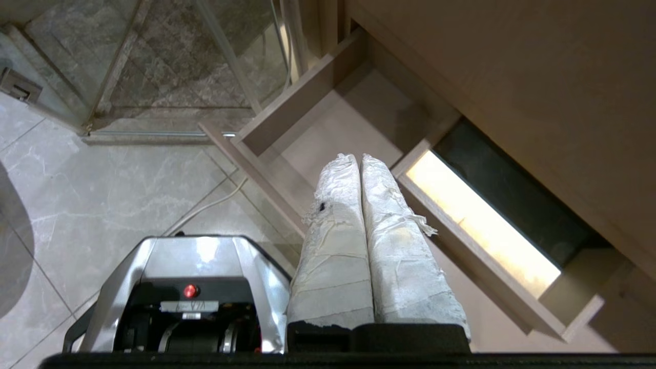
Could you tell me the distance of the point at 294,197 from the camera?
2.542 feet

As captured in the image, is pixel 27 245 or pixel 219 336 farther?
pixel 27 245

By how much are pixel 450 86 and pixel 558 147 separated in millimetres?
196

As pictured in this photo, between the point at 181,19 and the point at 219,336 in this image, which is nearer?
the point at 219,336

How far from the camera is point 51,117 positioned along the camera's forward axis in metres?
0.935

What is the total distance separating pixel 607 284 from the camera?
587mm

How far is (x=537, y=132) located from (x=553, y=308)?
0.385 metres

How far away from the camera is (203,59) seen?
115.6 cm

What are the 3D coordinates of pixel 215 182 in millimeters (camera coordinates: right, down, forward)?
(-371, -1, 1064)

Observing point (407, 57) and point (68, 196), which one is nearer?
point (407, 57)

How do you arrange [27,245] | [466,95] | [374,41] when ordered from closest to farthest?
1. [466,95]
2. [374,41]
3. [27,245]

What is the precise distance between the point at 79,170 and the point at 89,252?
28.0cm

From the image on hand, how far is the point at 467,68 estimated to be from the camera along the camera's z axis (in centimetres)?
50.6

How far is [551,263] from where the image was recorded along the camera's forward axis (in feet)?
2.527

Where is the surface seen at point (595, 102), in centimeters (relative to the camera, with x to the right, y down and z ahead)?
(30.9, -9.4, 38.4)

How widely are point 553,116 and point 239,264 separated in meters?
0.657

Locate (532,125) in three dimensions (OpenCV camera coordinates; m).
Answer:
(0.301, -0.085, 0.491)

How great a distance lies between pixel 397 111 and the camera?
81.2 cm

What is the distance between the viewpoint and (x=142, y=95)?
3.695ft

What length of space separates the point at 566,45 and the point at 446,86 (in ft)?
0.768

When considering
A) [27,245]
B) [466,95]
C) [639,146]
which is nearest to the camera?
[639,146]

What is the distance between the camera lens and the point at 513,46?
0.414m

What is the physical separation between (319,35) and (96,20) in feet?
3.117
